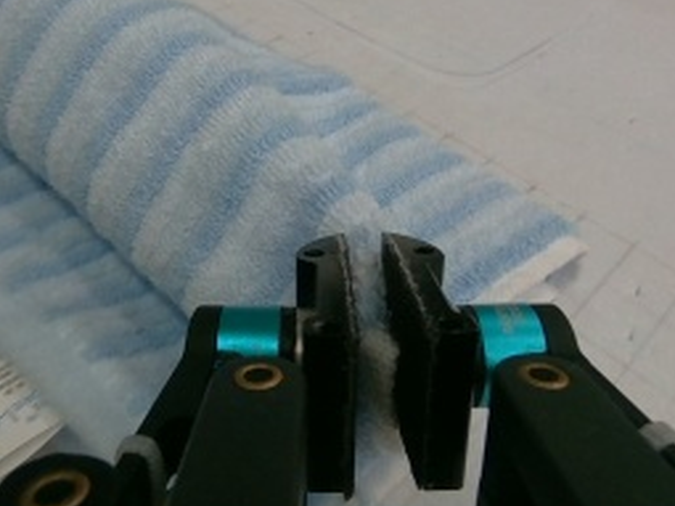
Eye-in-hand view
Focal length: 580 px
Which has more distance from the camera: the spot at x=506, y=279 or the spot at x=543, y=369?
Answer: the spot at x=506, y=279
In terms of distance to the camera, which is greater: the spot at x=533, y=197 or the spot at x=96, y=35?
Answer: the spot at x=533, y=197
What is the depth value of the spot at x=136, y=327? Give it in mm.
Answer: roughly 154 millimeters
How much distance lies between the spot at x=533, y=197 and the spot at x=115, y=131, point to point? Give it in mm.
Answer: roughly 143 millimeters
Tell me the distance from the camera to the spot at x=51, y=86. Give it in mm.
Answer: roughly 169 millimeters
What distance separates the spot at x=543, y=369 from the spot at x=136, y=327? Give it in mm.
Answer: roughly 115 millimeters
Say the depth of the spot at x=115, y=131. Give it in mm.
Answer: roughly 159 millimeters
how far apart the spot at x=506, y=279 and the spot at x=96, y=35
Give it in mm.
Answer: roughly 138 millimeters
